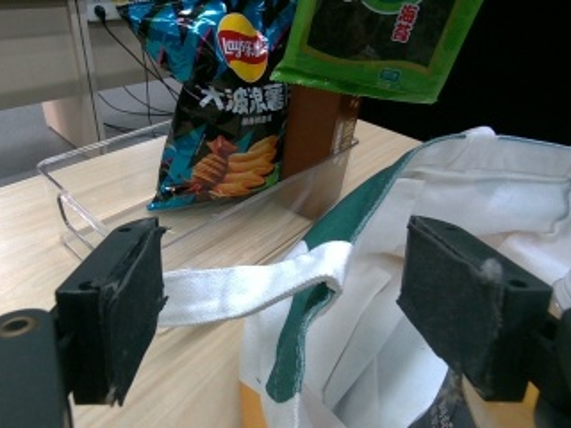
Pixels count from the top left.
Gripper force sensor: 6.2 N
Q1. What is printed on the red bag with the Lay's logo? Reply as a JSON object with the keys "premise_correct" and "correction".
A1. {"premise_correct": false, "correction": "The bag with the Lay's logo is mainly blue and black, not red; it has Chinese text and a picture of ridged chips on it."}

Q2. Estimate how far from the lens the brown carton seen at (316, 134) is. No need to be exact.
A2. approx. 0.36 metres

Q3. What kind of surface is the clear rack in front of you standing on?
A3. A light wooden tabletop.

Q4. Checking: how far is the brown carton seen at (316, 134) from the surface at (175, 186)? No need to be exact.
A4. approx. 0.14 metres

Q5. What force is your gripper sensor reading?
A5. 6.2 N.

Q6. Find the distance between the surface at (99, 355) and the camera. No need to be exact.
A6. approx. 0.07 metres

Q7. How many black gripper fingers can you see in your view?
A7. Two.

